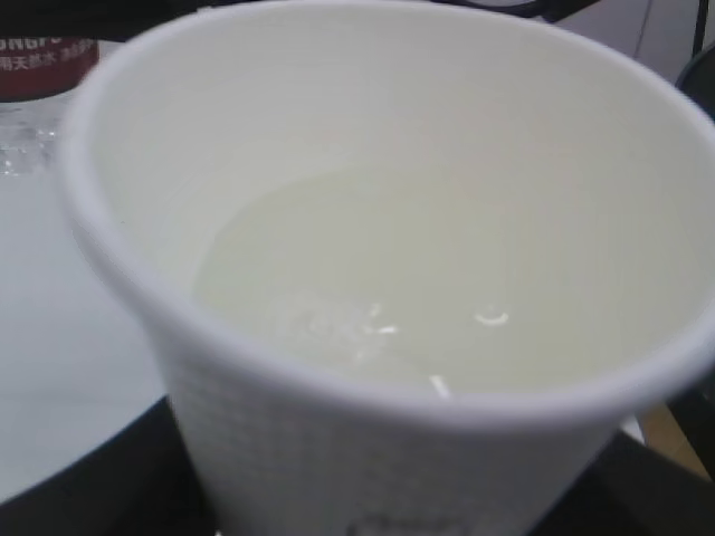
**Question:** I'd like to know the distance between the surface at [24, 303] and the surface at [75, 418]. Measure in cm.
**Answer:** Approx. 12.2 centimeters

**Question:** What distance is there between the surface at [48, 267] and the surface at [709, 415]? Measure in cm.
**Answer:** Approx. 46.3 centimeters

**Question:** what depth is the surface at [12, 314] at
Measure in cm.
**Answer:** Approx. 39.5 centimeters

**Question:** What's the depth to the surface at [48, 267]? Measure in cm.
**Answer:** Approx. 43.4 centimeters

